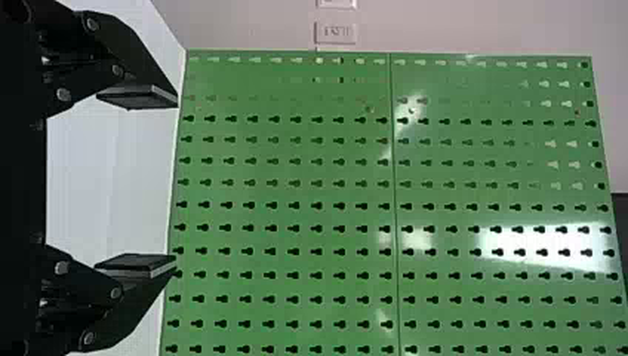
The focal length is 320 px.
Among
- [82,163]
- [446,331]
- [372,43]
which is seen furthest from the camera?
[372,43]

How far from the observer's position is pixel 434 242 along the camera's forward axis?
2.080 feet

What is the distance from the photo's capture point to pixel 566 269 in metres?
0.630

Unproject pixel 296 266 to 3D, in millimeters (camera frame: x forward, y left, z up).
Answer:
(622, 31, -167)

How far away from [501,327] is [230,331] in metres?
0.517

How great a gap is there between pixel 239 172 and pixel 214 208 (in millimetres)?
87

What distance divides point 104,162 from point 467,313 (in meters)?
0.679

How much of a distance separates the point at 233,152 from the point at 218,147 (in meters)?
0.032

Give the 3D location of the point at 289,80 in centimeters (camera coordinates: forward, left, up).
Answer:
(69.3, 5.1, 21.5)

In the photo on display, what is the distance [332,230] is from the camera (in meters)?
0.634

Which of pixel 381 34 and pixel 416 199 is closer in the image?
pixel 416 199

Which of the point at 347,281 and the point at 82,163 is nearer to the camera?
the point at 82,163

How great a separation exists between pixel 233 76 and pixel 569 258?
0.788 m

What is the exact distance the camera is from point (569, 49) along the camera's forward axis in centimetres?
87.7

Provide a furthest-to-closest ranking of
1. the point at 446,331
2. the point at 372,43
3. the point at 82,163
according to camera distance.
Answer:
the point at 372,43, the point at 446,331, the point at 82,163

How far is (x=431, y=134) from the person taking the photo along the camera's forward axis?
67.4 cm

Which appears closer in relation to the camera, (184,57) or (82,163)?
(82,163)

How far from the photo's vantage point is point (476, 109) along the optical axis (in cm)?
68.6

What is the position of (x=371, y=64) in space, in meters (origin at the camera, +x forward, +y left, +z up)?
(0.704, -0.128, 0.255)

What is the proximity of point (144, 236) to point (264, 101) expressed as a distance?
35.1 centimetres

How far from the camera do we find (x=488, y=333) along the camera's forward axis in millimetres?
605

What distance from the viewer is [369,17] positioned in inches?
34.51

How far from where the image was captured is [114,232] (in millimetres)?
482
